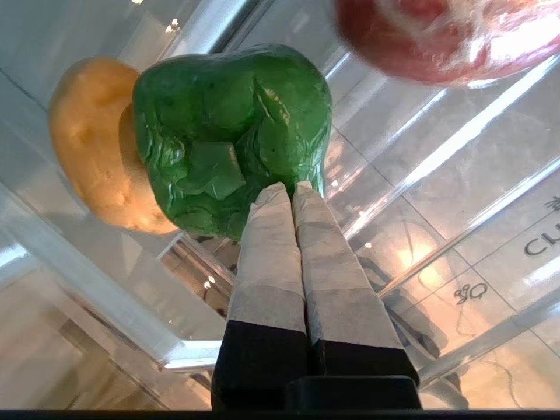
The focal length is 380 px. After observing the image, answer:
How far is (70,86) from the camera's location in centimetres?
17.1

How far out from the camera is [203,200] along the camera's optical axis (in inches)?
6.33

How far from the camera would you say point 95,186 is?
0.182 meters

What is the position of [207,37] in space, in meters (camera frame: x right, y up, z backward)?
(-0.048, 0.111, -0.242)

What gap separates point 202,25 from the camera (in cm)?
23.9

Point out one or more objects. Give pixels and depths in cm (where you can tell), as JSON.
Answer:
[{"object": "potato", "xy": [85, 139], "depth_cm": 17.3}, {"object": "pepper", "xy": [234, 129]}]

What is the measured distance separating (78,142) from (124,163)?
0.023m

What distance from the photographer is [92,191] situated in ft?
0.603

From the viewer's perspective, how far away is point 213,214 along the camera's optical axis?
16.3 centimetres

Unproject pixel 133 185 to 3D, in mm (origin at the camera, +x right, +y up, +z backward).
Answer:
(-73, 12, -182)

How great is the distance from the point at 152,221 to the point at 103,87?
6.9cm

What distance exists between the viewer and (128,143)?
0.574ft

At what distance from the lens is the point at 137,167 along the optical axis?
179 mm
